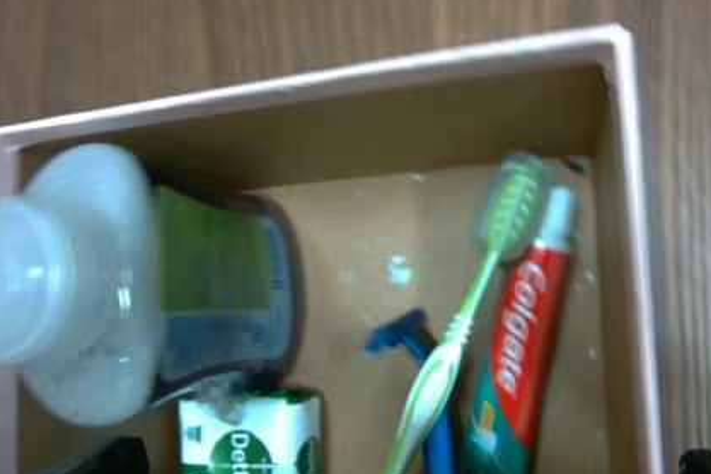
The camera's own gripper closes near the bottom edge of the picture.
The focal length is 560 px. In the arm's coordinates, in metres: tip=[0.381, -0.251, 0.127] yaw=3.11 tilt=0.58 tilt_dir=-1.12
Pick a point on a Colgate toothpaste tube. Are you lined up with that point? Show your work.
Colgate toothpaste tube: at (498, 447)
Where the gripper would land: (494, 379)
Gap right in the image: about 0.002 m
Gap up in the image: about -0.025 m
Image right, in the arm's axes = (cos(yaw), sin(yaw)) = (cos(3.11), sin(3.11)) = (-1.000, 0.032)
Image up, in the arm's axes = (-sin(yaw), cos(yaw)) = (-0.032, -1.000)
Move = gap right * image right + gap up * image up = 0.002 * (-1.000, 0.032) + (-0.025) * (-0.032, -1.000) = (-0.001, 0.025) m
Target = tip + move = (0.381, -0.251) + (-0.001, 0.025) = (0.380, -0.226) m
Distance to move = sqrt((-0.001)^2 + 0.025^2) = 0.025 m
Lined up (within 0.02 m)? 0.025 >= 0.02, so no
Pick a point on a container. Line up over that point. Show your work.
Container: at (369, 142)
Where the gripper would land: (494, 379)
Gap right in the image: about -0.038 m
Gap up in the image: about 0.083 m
Image right, in the arm's axes = (cos(yaw), sin(yaw)) = (cos(3.11), sin(3.11)) = (-1.000, 0.032)
Image up, in the arm's axes = (-sin(yaw), cos(yaw)) = (-0.032, -1.000)
Move = gap right * image right + gap up * image up = -0.038 * (-1.000, 0.032) + 0.083 * (-0.032, -1.000) = (0.035, -0.084) m
Target = tip + move = (0.381, -0.251) + (0.035, -0.084) = (0.416, -0.335) m
Distance to move = sqrt(0.035^2 + (-0.084)^2) = 0.091 m
Lined up already (within 0.02 m)? 0.091 >= 0.02, so no
